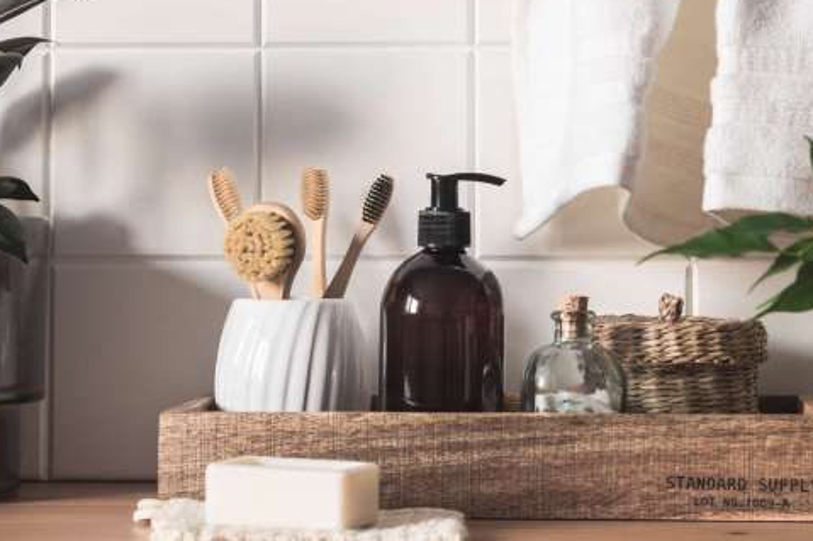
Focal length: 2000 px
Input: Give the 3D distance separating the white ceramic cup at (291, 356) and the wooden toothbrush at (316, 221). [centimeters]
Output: 12.2 cm
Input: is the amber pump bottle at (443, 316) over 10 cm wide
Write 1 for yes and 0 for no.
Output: 0
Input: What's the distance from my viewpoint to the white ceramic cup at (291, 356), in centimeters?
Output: 125.7 cm
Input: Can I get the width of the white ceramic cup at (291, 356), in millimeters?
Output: 91 mm
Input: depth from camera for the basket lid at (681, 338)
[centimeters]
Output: 124.7 cm
